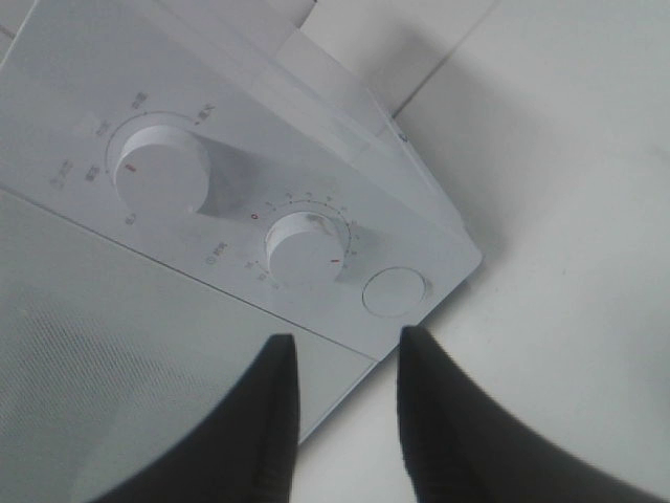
1. Do you think the spot at pixel (431, 71) or the spot at pixel (469, 385) is closer to the camera?
spot at pixel (469, 385)
2. For this image, is the spot at pixel (262, 402) less than 100 mm away from the camera?
Yep.
3. I need to know if the spot at pixel (570, 105) is closer than 200 mm to the camera.
Nope.
4. farther from camera: the spot at pixel (307, 247) or the spot at pixel (600, 139)?
spot at pixel (600, 139)
5. Estimate the camera's range to the spot at pixel (590, 356). Use mm.
225
6. How far off is the spot at pixel (307, 247) from the spot at pixel (570, 105) in mm?
190
